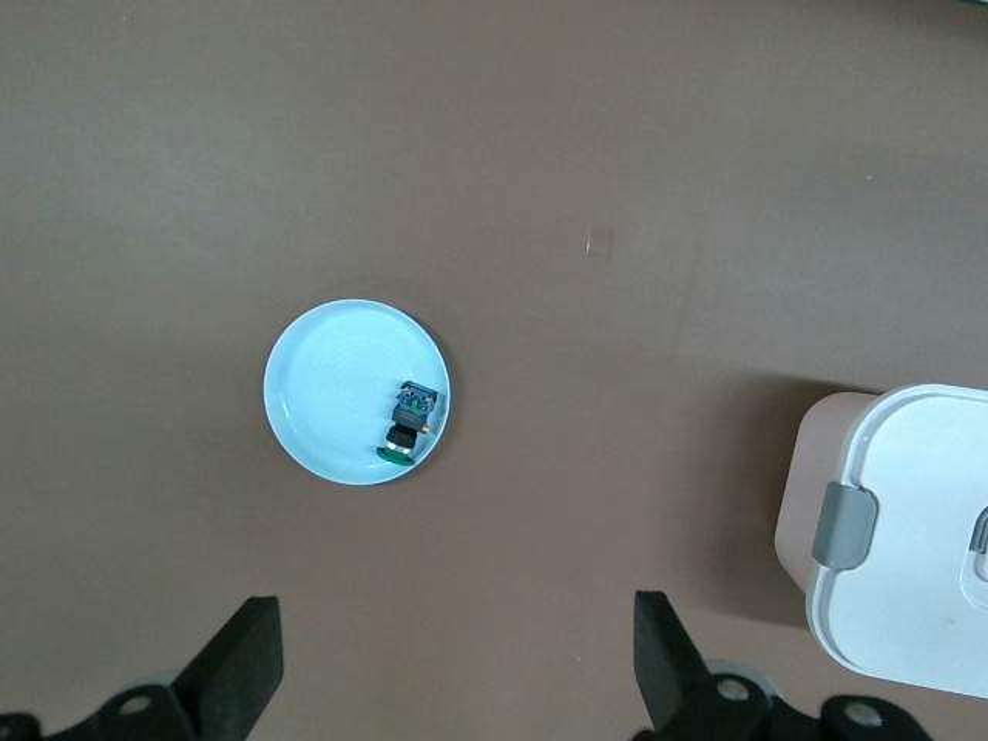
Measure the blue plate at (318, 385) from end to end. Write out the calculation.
Real size ≈ 18.8 cm
Edge pixels: (263, 392), (451, 392)
Apparent size = 451 − 263 = 188 px
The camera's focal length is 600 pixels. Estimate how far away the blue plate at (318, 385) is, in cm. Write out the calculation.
Depth = focal length × real size / apparent size = 600 × 18.8 / 188 = 60.0 cm
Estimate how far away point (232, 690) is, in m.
0.12
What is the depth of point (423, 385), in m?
0.60
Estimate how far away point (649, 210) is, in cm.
57.8
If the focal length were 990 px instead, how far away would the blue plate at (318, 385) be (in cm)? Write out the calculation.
Depth = focal length × real size / apparent size = 990 × 18.8 / 188 = 99.0 cm
